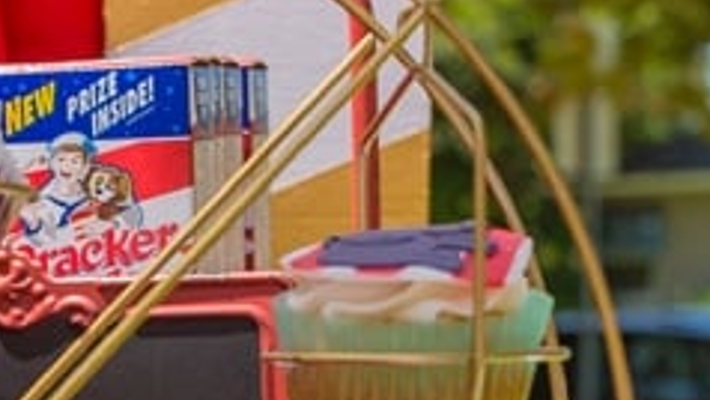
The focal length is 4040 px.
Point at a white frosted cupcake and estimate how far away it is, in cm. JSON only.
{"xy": [413, 341], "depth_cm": 100.1}
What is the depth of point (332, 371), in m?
1.01
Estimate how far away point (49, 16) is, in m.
1.45
